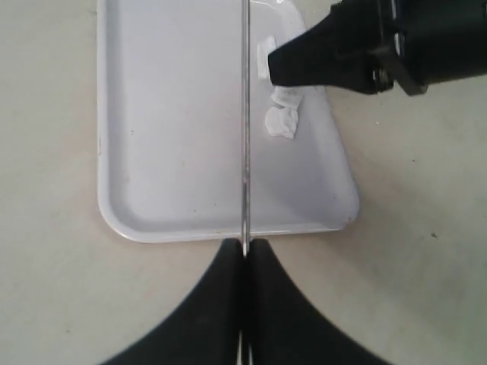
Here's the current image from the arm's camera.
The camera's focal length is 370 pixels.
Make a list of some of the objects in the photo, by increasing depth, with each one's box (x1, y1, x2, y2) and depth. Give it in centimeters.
white plastic tray: [97, 0, 359, 243], 30.7 cm
white crumpled piece: [265, 106, 298, 139], 32.1 cm
white crumpled piece: [271, 86, 304, 110], 33.8 cm
white crumpled piece: [256, 36, 276, 81], 36.1 cm

